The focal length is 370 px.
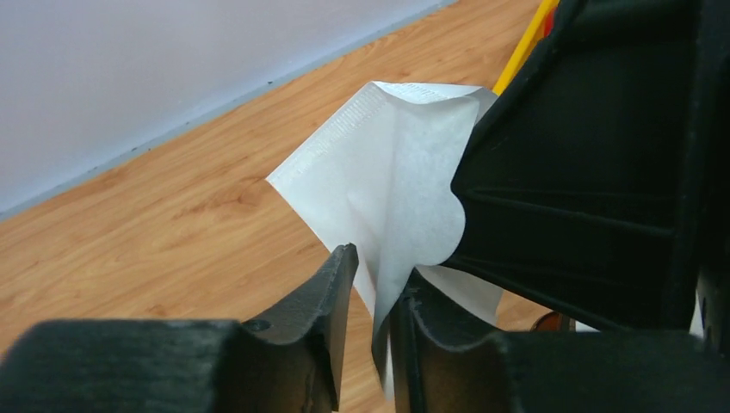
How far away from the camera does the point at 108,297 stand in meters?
0.439

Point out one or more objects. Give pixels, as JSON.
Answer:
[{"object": "white paper coffee filter", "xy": [387, 172]}]

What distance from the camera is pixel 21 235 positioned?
1.624 ft

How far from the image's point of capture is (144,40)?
1.465 ft

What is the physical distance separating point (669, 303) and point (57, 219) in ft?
2.123

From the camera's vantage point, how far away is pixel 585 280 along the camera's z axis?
85mm

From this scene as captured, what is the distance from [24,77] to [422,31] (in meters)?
0.512

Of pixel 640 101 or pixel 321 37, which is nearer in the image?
pixel 640 101

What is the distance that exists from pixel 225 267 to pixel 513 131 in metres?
0.416

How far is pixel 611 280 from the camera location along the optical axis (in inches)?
3.18

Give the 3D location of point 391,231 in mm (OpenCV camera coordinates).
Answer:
(6, 7, 117)

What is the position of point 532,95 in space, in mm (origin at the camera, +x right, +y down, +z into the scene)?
(34, -24, 79)

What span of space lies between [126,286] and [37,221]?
0.191 m

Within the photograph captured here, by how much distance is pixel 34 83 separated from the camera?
0.428 m

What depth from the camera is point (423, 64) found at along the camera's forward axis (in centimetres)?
54.2

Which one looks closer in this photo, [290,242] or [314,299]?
[314,299]

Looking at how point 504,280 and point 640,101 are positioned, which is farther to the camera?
point 504,280

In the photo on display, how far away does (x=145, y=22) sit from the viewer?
43.3cm
